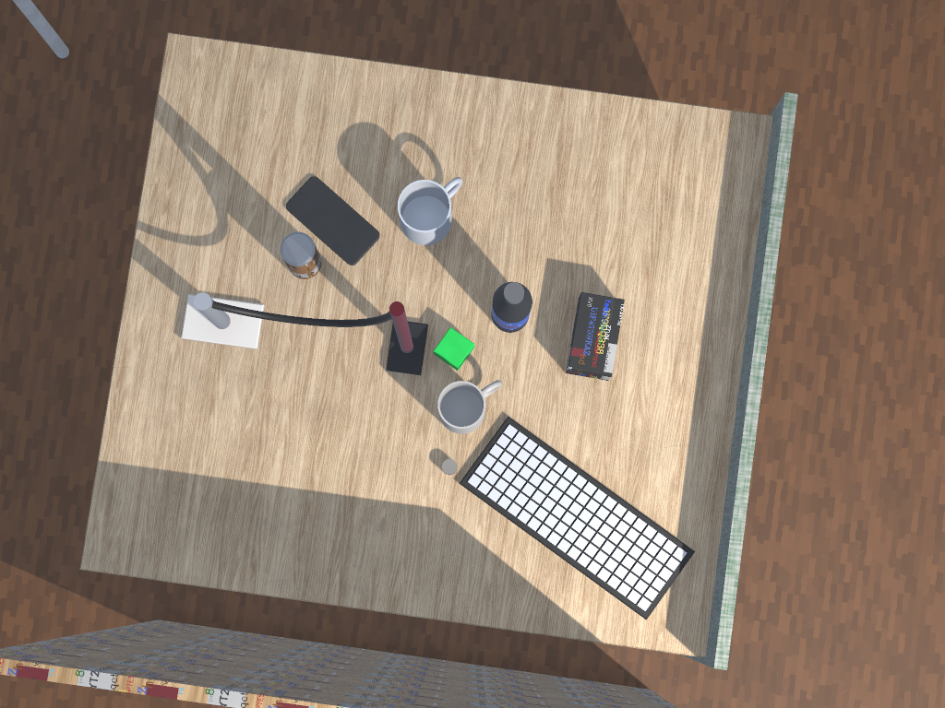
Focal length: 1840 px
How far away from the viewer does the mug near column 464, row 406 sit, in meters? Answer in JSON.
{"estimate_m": 2.88}
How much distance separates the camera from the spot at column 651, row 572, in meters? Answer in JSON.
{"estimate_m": 2.84}
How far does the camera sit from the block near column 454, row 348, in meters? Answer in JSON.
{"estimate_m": 2.85}
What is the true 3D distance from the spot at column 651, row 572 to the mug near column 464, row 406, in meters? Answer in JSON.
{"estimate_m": 0.39}
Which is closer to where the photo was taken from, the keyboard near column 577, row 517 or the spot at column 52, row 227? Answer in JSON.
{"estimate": "keyboard near column 577, row 517"}
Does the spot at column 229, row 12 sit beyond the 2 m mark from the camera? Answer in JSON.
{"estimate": true}
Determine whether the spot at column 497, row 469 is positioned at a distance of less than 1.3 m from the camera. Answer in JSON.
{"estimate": false}
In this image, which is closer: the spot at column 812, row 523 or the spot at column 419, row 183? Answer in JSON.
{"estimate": "spot at column 419, row 183"}
